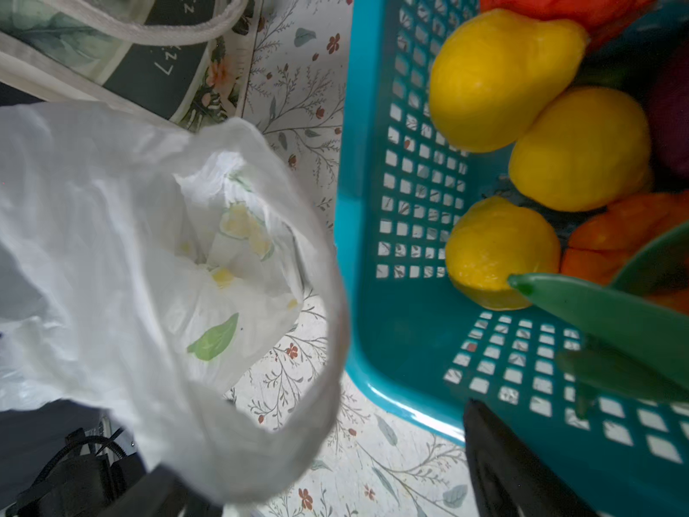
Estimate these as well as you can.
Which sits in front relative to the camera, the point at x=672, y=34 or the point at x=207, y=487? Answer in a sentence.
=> Between the point at x=207, y=487 and the point at x=672, y=34, the nearer to the camera turns out to be the point at x=207, y=487.
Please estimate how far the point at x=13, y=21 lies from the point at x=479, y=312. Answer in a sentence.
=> The point at x=13, y=21 and the point at x=479, y=312 sit about 363 millimeters from each other.
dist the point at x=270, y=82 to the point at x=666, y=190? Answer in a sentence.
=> The actual distance between the point at x=270, y=82 and the point at x=666, y=190 is close to 344 millimeters.
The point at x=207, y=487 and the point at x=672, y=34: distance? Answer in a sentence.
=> The point at x=207, y=487 and the point at x=672, y=34 sit about 240 millimeters from each other.
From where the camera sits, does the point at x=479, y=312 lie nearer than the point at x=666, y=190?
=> no
